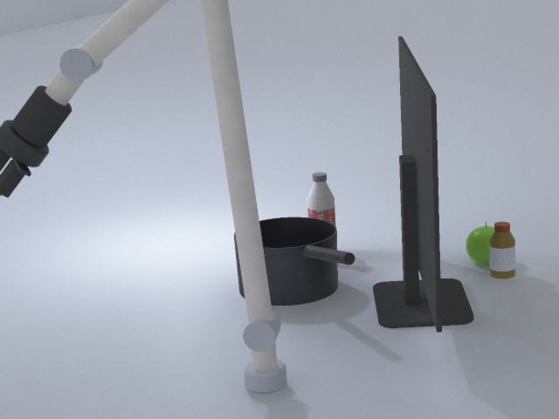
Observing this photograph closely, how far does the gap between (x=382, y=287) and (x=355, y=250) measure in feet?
0.863

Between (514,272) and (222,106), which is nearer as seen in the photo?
(222,106)

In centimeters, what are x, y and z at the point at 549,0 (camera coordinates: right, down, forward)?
(142.5, -110.3, 635.5)

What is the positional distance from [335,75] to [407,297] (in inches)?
97.70

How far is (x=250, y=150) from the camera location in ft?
11.470

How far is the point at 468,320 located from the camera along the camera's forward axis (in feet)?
6.987

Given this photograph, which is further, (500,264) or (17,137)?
(500,264)

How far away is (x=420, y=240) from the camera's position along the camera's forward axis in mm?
2135

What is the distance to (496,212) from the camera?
9.070 feet

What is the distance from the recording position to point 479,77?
438.0cm

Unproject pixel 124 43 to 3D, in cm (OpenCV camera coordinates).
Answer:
(-74.2, -79.6, 577.1)

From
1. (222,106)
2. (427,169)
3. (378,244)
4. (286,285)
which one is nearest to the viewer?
(222,106)

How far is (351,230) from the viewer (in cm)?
270.3

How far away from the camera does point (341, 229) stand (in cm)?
271.4

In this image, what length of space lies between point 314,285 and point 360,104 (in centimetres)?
184.7

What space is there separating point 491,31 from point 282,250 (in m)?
3.431

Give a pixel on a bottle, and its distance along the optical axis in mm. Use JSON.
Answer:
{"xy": [502, 251], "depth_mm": 2326}

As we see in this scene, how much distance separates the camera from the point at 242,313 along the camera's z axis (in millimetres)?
2245
